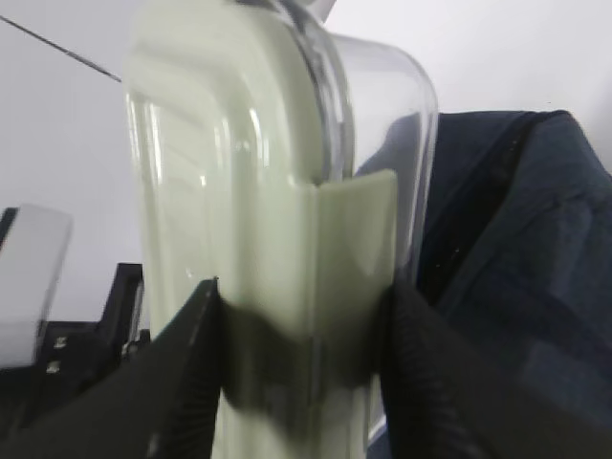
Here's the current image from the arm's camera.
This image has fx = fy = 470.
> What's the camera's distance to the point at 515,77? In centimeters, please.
I'd estimate 44.8 centimeters.
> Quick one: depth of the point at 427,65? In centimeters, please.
55.6 centimeters.
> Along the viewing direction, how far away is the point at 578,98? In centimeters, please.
38.9 centimeters.
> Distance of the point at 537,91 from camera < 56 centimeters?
yes
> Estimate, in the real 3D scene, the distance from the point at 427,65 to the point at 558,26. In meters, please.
That's roughly 0.152 meters.
